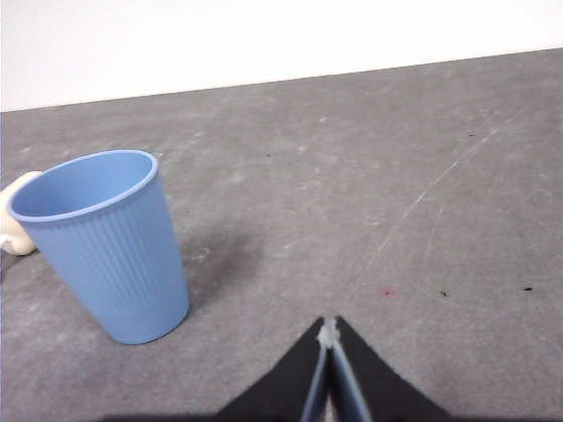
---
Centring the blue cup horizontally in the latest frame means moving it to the right.
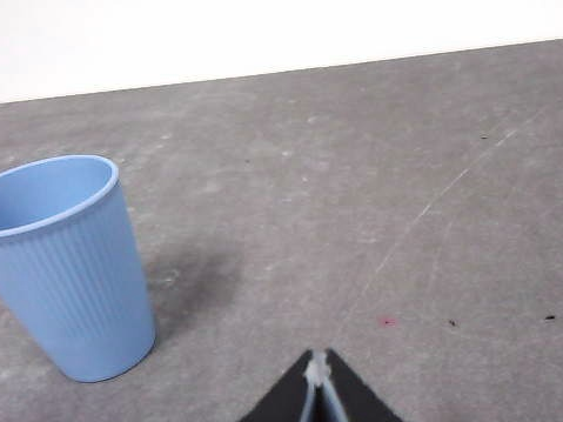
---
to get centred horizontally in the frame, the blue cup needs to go right.
